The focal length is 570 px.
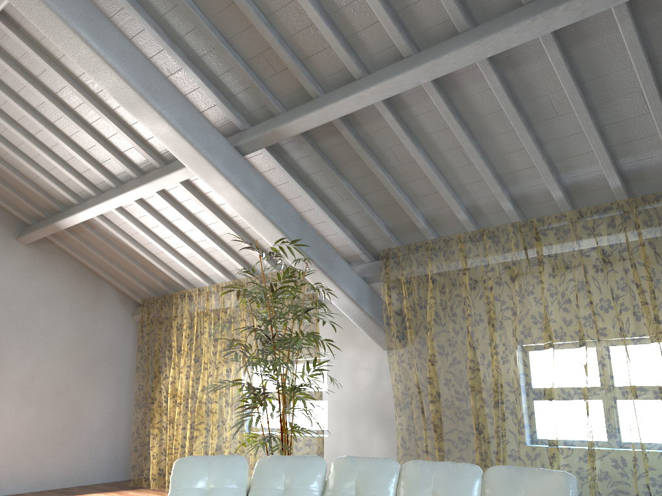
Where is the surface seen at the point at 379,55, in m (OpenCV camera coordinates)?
(0.35, -1.38, 4.12)

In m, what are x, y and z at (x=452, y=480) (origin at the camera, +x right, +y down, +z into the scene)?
(0.62, 1.18, 2.90)

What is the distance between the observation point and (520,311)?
10.7 meters

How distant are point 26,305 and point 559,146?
22.6 ft

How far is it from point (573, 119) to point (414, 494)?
9.13ft

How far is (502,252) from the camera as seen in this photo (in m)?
11.0

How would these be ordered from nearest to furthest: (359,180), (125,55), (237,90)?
(125,55)
(237,90)
(359,180)

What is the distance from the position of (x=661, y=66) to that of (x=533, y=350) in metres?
7.54

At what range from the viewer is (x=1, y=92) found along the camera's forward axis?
558 centimetres

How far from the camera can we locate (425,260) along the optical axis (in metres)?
11.7

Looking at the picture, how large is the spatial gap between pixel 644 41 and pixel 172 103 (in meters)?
3.31

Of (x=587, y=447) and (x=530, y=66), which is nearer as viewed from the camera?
(x=530, y=66)

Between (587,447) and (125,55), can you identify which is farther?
(587,447)

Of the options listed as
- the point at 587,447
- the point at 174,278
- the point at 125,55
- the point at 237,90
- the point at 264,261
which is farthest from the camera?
the point at 587,447

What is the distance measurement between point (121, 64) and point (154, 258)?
12.3ft

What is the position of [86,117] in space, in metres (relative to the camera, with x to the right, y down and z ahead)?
(-2.40, -1.28, 5.63)

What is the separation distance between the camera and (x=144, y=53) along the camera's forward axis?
4736 millimetres

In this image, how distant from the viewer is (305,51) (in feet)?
14.0

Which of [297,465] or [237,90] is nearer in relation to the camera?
[297,465]

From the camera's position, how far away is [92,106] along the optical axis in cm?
537

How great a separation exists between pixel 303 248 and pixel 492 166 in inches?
73.0

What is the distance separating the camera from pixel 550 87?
3935mm

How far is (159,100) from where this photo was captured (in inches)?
173
